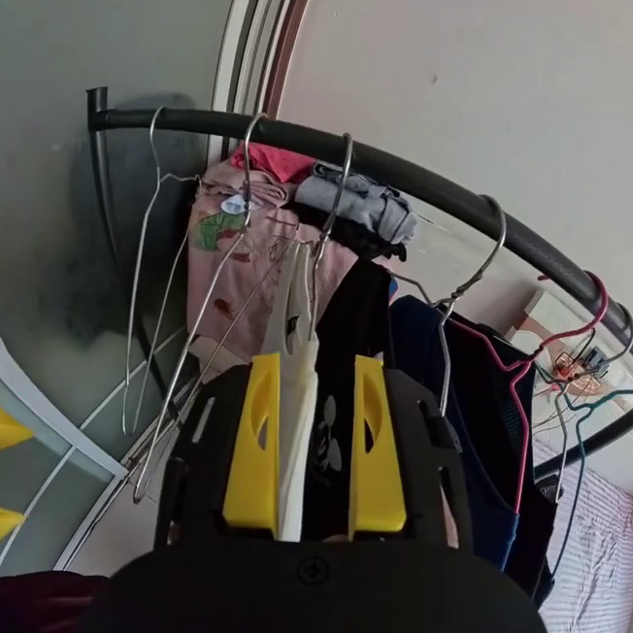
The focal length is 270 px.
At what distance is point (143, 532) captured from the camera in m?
0.805

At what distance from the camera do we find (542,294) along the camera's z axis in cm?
73.9

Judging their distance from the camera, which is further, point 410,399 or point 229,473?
point 410,399

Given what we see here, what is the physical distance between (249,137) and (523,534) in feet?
1.376

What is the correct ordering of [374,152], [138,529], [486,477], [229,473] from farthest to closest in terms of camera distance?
[138,529] → [486,477] → [374,152] → [229,473]

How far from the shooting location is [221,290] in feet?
2.826

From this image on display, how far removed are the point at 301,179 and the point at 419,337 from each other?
1.859 ft

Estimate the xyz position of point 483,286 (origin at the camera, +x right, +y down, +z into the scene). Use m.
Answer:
(0.601, -0.123, 0.878)

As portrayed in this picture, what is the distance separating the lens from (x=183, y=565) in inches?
1.39

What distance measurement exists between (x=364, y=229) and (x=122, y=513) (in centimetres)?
150.9

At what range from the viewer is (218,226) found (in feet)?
2.463

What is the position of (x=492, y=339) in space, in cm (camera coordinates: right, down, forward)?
(21.7, 2.2, 29.3)

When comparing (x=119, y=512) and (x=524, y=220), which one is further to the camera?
(x=119, y=512)

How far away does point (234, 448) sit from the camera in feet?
0.229

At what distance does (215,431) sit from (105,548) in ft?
4.696

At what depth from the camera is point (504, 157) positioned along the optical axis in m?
0.639

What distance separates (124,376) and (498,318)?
1.448 metres

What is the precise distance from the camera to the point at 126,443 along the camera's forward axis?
99.5 centimetres

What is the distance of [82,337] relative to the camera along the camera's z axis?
2.085 feet

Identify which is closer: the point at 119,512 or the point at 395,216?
the point at 395,216

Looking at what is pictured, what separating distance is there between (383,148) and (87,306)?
1.017 metres

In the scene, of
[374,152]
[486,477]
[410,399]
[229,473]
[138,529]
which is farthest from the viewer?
[138,529]

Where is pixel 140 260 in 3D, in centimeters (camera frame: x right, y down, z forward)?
(-54.5, -19.1, 74.3)
